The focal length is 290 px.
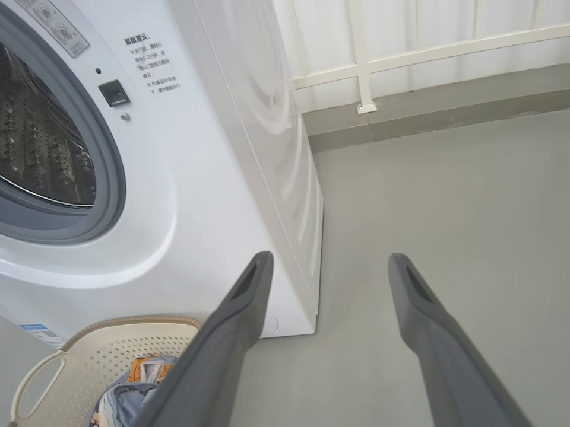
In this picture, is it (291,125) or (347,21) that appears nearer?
(291,125)

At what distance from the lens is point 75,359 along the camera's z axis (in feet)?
1.672

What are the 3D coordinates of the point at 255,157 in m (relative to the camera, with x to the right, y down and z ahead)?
(-0.034, -0.064, 0.342)

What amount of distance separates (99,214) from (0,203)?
0.183 m

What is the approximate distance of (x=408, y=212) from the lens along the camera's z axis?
0.674m

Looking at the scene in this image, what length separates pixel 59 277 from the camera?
1.586 ft

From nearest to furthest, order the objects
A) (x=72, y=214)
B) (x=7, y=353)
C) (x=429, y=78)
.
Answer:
(x=72, y=214)
(x=7, y=353)
(x=429, y=78)

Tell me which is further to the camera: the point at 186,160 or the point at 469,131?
the point at 469,131

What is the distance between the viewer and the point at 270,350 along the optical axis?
0.525m

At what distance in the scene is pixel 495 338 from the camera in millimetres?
406

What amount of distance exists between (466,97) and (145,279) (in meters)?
1.018

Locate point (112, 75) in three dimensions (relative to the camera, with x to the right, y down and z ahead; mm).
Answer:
(-154, -124, 276)

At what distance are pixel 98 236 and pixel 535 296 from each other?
66.9 centimetres

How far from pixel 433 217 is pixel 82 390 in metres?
0.737

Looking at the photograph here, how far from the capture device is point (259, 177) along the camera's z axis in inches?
13.63

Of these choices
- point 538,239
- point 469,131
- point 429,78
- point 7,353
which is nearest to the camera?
point 538,239

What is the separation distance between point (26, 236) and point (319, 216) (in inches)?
20.17

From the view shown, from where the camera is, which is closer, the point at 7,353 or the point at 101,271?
the point at 101,271

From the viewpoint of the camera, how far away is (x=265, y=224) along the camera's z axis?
351 mm

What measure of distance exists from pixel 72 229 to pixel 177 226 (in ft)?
0.549

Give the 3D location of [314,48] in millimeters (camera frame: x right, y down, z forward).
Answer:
(98, -541, 949)

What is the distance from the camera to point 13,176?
48.4 centimetres

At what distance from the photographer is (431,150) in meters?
0.835
